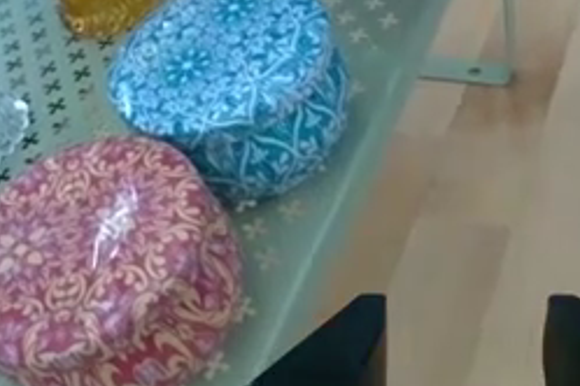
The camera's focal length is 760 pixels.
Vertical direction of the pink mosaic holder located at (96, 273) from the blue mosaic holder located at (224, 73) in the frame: down
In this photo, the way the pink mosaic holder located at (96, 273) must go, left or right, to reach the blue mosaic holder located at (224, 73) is right.
